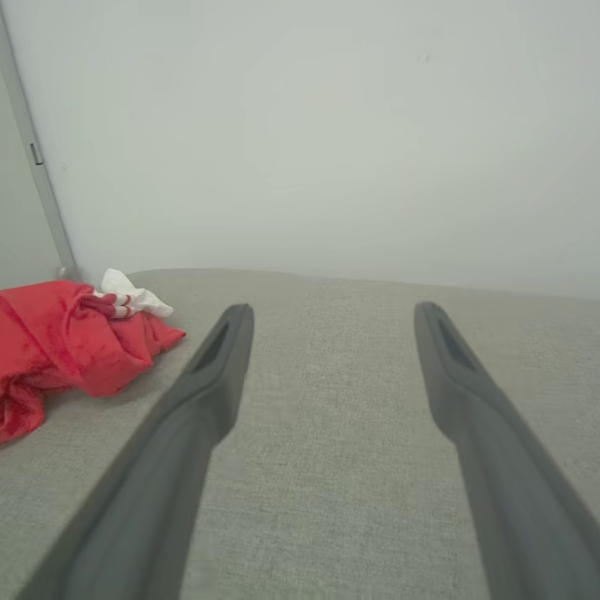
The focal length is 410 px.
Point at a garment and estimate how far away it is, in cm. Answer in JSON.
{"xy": [9, 357], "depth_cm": 26.2}
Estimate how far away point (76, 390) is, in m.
0.307
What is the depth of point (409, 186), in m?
0.632
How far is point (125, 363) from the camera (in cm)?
27.5
